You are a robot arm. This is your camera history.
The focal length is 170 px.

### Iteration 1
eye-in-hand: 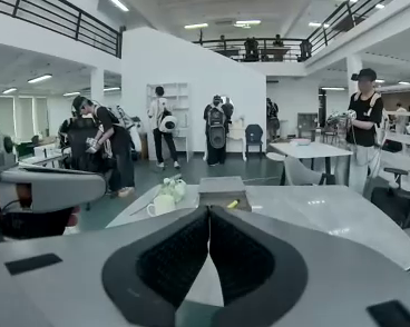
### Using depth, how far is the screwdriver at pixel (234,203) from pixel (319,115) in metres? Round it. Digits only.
7.9

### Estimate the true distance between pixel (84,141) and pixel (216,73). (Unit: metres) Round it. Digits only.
3.2


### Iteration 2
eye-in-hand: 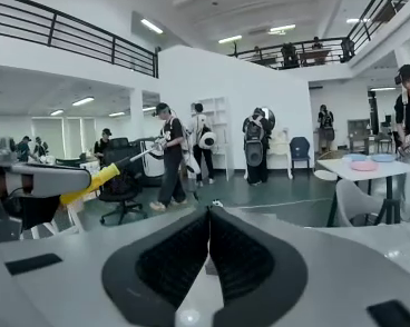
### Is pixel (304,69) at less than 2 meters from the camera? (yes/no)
no

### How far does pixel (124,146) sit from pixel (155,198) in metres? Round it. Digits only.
1.2

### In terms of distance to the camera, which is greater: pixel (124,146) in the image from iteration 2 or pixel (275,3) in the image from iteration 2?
pixel (275,3) in the image from iteration 2

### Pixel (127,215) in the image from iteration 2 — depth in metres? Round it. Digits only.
2.5

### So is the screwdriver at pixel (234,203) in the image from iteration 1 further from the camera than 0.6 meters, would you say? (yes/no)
yes

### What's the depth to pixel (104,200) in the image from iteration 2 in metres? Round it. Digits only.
2.0

